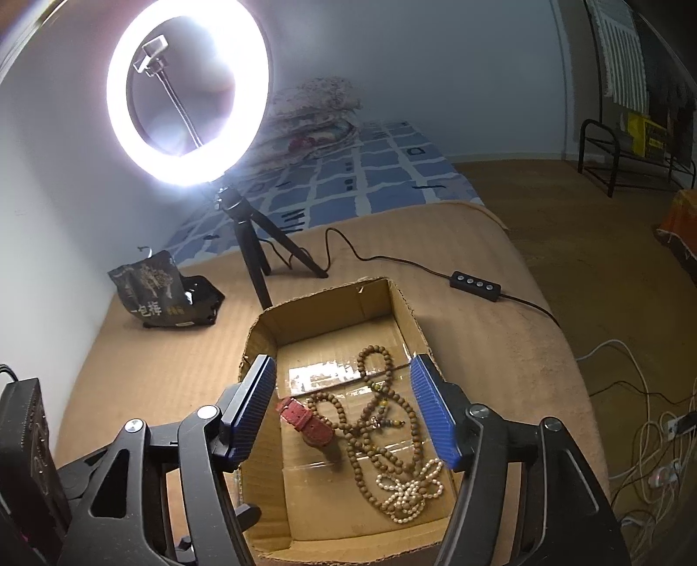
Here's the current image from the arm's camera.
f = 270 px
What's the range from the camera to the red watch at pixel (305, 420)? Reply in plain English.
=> About 20.1 centimetres.
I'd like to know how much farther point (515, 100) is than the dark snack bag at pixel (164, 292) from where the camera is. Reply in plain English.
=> My estimate is 66.6 centimetres.
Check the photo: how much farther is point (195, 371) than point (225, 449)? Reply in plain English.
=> Around 28.2 centimetres, I think.
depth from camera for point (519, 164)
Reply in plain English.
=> The depth is 125.6 centimetres.
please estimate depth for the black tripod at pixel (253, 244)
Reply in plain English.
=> Roughly 34.2 centimetres from the viewpoint.
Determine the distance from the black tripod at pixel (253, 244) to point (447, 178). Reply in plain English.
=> Looks like 50.1 centimetres.
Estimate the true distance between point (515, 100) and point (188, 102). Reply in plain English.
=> About 173.2 centimetres apart.
